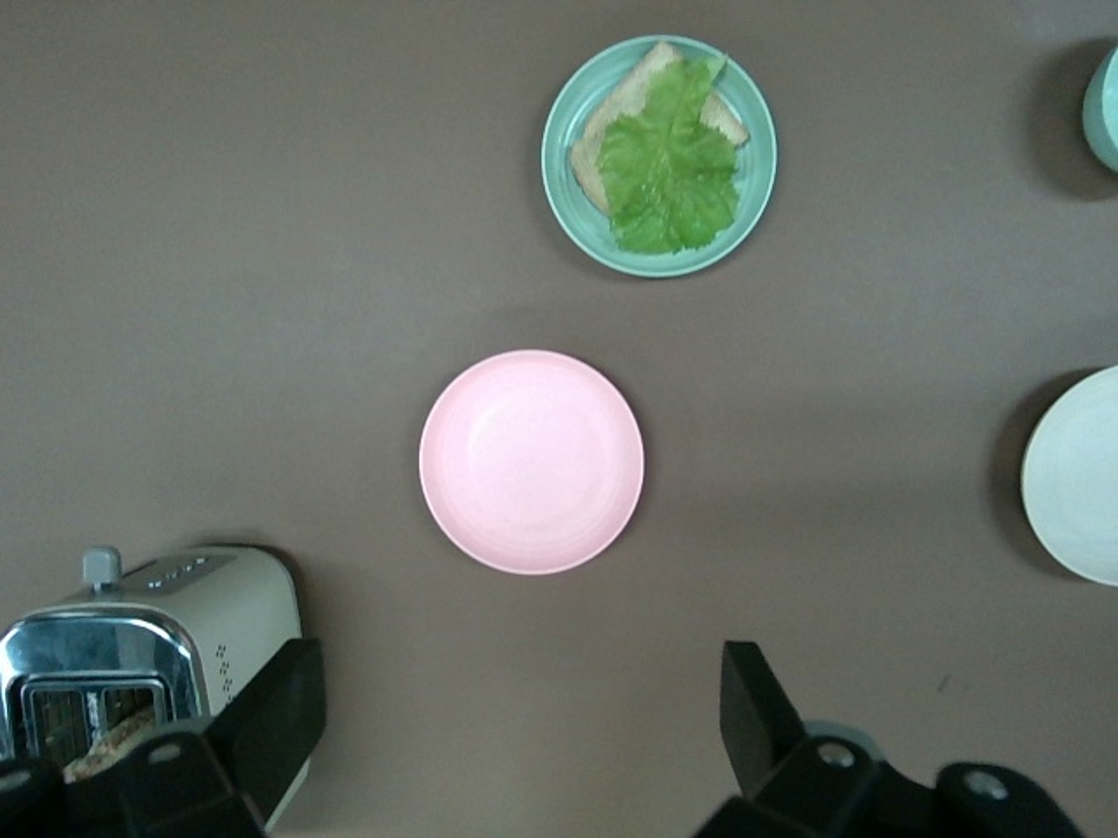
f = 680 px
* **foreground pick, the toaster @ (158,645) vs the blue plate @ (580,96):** toaster
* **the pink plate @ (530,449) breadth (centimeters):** 20.0
